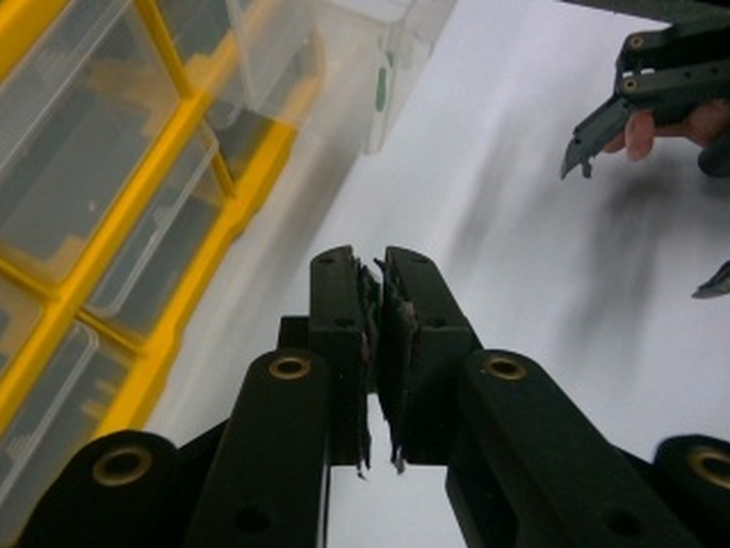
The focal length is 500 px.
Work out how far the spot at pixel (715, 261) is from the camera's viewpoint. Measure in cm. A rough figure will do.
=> The depth is 35 centimeters.
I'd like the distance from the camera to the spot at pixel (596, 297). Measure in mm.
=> 335 millimeters, roughly.
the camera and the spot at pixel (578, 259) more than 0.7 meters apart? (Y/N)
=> N
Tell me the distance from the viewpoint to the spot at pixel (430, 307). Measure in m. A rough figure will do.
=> The camera is 0.09 meters from the spot at pixel (430, 307).
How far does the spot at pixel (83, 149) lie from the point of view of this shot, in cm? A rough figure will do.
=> Approximately 20 centimeters.
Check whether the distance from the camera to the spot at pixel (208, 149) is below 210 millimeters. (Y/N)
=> N
